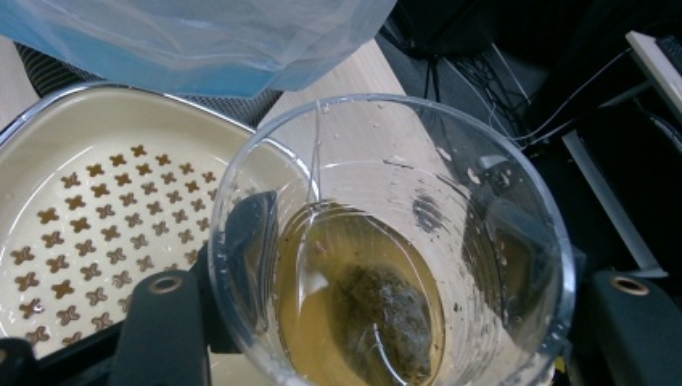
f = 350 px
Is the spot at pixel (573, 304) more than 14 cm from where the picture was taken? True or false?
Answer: False.
